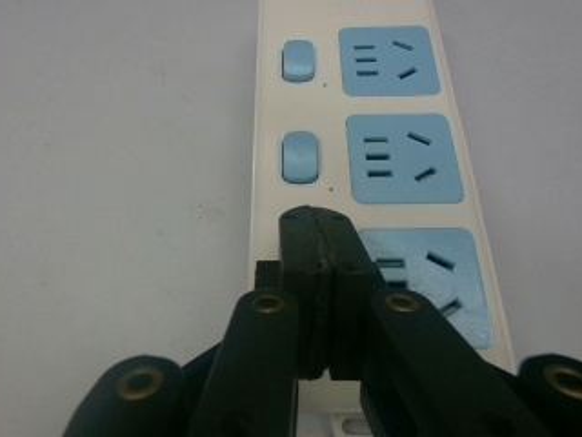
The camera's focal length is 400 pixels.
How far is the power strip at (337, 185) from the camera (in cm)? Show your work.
Actual size ≈ 6.8 cm
Edge pixels: (253, 185), (473, 185)
Size in pixels = 473 − 253 = 220 px
Depth = focal length × actual size / size in pixels = 400 × 6.8 / 220 = 12.4 cm
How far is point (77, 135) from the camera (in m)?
0.17
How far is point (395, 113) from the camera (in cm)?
13.4
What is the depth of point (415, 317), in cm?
6.7
